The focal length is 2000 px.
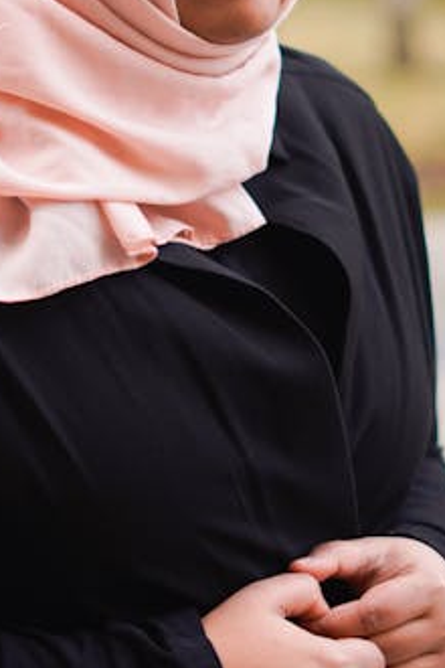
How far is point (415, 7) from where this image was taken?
14338 mm

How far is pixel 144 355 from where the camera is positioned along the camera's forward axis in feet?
5.63

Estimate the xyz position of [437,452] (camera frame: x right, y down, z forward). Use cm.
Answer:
(24, 13, 222)

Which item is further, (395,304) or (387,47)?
(387,47)

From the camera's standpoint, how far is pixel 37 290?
1666mm

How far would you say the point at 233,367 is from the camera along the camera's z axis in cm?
175

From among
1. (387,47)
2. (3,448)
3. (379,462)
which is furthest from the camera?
(387,47)

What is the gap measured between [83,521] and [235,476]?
151 mm

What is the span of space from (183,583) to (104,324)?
24 centimetres

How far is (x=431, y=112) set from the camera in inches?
505

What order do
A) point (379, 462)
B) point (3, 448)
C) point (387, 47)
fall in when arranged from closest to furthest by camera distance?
point (3, 448), point (379, 462), point (387, 47)

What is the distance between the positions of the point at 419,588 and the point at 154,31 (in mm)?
561

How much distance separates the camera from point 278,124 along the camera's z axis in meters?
2.01

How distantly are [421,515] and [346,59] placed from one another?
1273 cm

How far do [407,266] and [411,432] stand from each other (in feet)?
0.59

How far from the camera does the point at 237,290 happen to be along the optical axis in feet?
5.80

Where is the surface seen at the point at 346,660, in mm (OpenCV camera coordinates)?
(107, 282, 1762)

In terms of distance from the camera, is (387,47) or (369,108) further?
(387,47)

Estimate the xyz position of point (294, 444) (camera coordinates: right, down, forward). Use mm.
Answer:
(64, 98, 1807)

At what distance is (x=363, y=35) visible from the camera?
15680mm

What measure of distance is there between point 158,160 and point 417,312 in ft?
1.39

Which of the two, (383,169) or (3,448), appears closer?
(3,448)

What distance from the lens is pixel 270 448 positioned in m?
1.79
